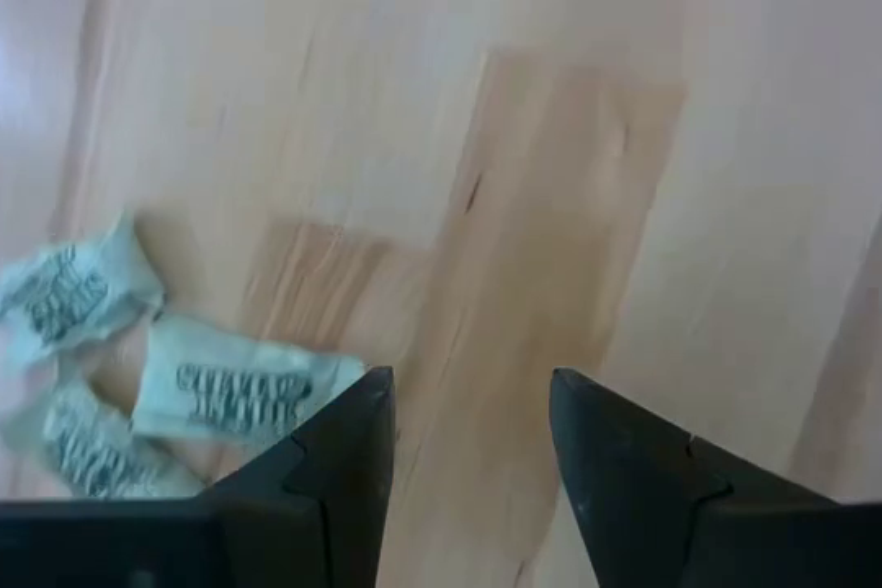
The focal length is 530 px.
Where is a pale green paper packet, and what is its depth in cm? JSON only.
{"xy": [74, 293], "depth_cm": 13.4}
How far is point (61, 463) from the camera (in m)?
0.139
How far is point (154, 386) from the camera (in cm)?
13.3
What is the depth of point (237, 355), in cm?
13.1
